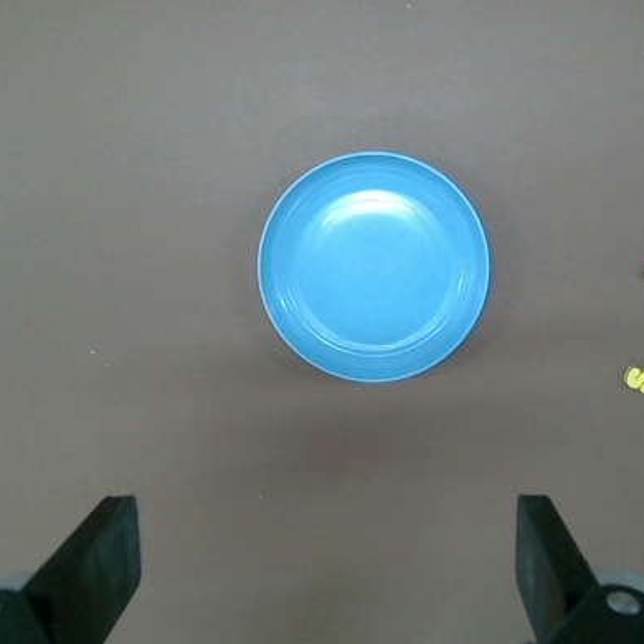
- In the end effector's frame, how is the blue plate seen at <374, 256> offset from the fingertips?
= Right by 0.5 in, up by 1.5 in, forward by 16.0 in.
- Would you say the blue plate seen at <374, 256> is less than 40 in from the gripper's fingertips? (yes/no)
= Yes.
